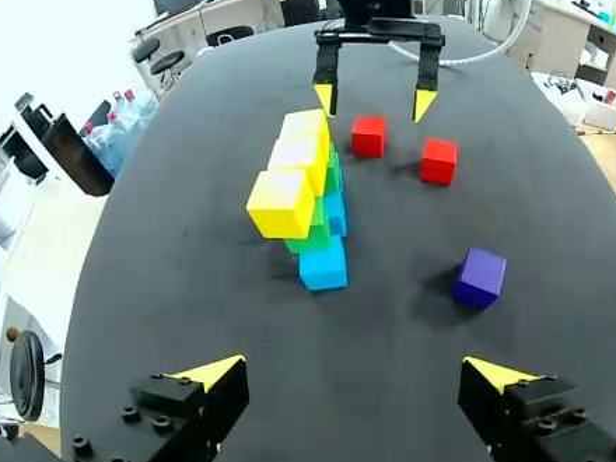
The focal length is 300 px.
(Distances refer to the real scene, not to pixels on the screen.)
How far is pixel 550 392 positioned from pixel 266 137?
0.360 m

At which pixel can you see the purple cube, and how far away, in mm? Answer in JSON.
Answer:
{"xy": [480, 276], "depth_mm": 172}

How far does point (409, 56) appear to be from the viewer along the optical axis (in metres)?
0.419

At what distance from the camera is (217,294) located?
0.245 m

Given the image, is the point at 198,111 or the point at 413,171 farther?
the point at 198,111

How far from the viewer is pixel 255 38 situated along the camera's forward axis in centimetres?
61.9

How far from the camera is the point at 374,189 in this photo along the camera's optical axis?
0.270 metres

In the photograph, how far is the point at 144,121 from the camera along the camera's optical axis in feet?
5.338

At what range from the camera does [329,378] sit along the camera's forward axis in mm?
187

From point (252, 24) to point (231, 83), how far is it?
9.265 ft

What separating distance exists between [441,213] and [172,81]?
2.936 metres

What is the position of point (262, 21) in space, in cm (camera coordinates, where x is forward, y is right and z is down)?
(248.4, -55.9, -217.3)

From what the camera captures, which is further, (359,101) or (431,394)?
(359,101)

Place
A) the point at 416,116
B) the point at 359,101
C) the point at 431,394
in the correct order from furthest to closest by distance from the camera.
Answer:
the point at 359,101
the point at 416,116
the point at 431,394

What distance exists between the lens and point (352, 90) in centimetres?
37.8

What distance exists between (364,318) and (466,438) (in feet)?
0.385

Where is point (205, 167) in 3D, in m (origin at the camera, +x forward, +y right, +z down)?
(0.348, -0.130, -0.080)

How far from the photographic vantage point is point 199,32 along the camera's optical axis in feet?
8.386
